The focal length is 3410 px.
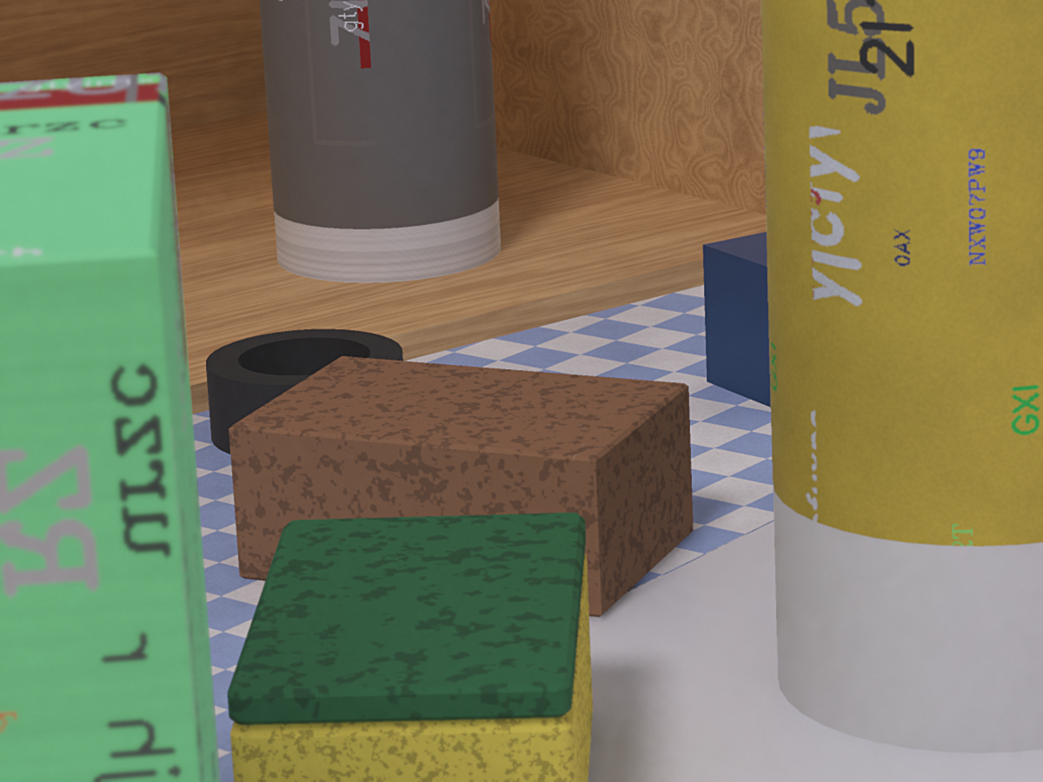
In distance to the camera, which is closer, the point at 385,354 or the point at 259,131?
the point at 385,354

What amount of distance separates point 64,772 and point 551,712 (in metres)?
0.201

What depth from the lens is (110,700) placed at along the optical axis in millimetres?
359

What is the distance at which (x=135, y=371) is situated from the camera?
349mm

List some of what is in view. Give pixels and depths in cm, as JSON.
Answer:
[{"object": "sponge", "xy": [419, 653], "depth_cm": 56.9}]

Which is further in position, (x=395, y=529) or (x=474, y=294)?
(x=474, y=294)

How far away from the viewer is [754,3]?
37.91 inches

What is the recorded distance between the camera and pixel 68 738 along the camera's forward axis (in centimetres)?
36.0

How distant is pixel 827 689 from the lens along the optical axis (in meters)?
0.634

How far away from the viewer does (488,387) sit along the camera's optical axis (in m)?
0.734

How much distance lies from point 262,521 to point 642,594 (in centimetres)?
8.2

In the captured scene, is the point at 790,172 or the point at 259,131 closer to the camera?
the point at 790,172

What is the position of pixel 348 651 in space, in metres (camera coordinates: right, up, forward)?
(-0.029, -0.044, 0.572)

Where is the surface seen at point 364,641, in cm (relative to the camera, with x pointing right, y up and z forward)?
(-2.6, -4.2, 57.6)

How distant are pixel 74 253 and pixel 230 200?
2.238 feet

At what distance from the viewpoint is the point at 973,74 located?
1.917ft

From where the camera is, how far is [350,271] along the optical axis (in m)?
0.926

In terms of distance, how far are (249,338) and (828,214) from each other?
262 mm
